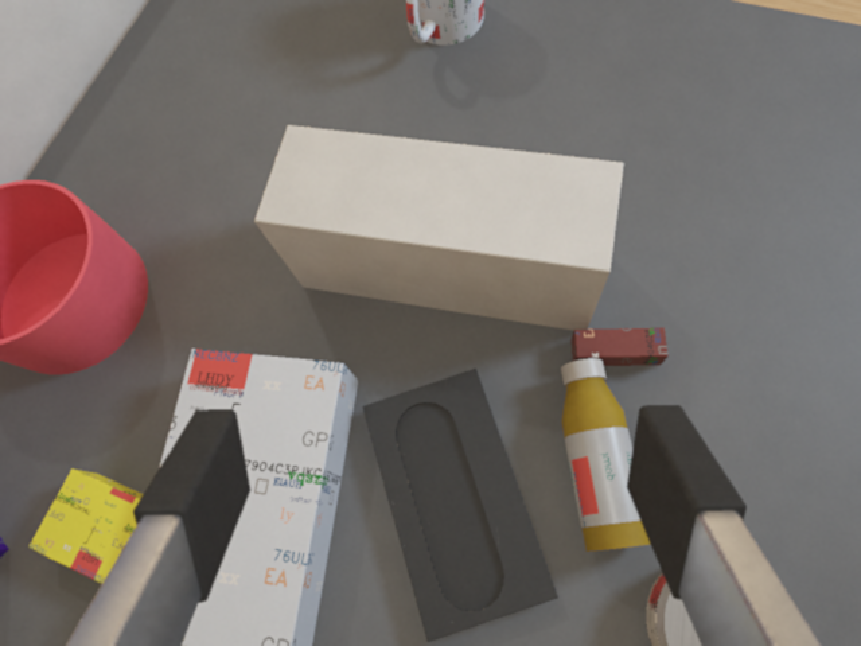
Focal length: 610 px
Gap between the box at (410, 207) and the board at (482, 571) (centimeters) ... 4.8
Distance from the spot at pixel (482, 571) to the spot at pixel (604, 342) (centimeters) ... 18.3
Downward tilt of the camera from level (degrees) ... 69
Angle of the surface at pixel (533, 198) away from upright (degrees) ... 90
